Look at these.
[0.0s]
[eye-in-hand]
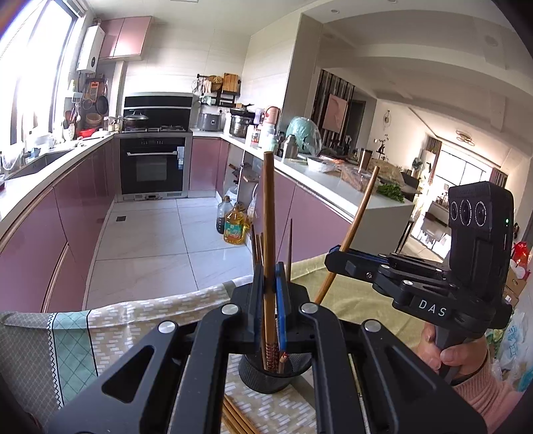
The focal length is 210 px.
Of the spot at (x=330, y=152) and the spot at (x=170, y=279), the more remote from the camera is the spot at (x=330, y=152).
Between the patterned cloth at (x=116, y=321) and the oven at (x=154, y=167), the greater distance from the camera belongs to the oven.
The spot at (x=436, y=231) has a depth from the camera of 3.3 m.
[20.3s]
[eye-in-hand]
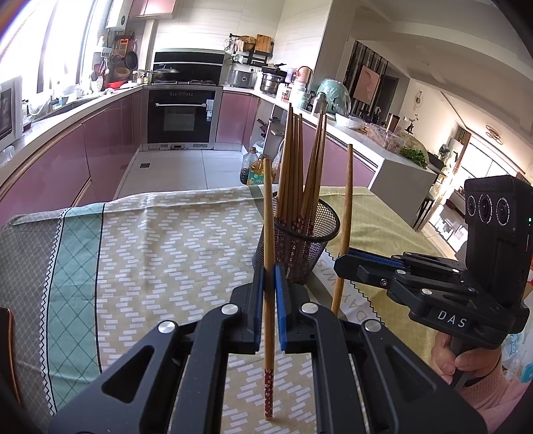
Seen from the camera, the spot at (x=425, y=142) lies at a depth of 3.8 m.
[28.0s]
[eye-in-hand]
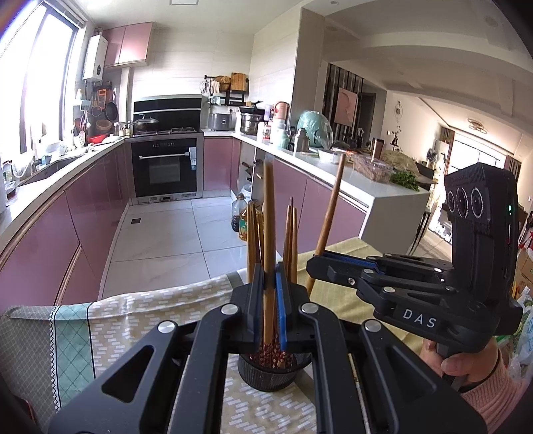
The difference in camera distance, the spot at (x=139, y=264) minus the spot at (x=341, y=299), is 0.9 m.
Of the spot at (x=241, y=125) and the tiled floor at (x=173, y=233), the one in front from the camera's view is the tiled floor at (x=173, y=233).
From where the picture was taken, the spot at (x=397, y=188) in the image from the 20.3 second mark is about 0.8 m away.
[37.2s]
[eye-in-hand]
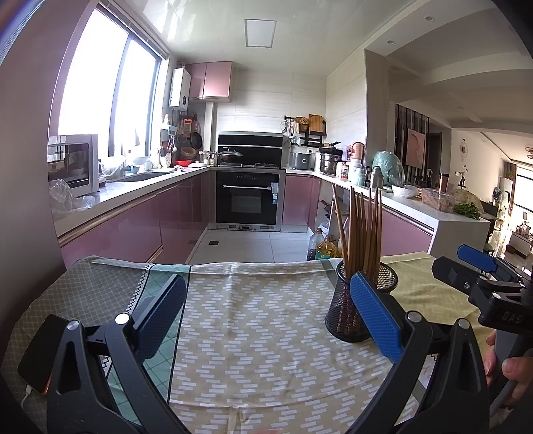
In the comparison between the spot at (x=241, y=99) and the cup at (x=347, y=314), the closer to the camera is the cup at (x=347, y=314).
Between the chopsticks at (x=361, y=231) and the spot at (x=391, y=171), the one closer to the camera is the chopsticks at (x=361, y=231).
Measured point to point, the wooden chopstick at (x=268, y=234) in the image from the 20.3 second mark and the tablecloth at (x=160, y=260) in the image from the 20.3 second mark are 0.2 m apart.
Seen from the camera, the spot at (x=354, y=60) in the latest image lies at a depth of 1.6 m.
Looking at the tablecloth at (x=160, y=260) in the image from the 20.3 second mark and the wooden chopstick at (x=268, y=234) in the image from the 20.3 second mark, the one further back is the tablecloth.
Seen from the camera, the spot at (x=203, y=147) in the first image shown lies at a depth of 2.1 m.
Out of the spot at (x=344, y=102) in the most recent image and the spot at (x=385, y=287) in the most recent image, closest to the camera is the spot at (x=385, y=287) in the most recent image.
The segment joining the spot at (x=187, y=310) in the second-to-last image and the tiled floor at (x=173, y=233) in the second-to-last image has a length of 1.6 m.
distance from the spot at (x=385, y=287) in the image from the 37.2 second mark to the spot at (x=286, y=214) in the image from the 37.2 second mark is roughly 2.3 m
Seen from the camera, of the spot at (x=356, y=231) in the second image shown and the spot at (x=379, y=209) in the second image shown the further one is the spot at (x=379, y=209) in the second image shown.
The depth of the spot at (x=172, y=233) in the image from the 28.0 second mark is 1.7 m.
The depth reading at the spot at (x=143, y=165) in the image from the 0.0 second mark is 1.9 m.
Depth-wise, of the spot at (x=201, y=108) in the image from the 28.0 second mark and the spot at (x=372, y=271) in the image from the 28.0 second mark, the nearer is the spot at (x=372, y=271) in the image from the 28.0 second mark.
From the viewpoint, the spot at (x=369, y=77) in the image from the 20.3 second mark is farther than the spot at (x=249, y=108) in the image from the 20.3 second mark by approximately 0.6 m.
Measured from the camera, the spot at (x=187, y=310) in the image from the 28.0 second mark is 0.3 m away.
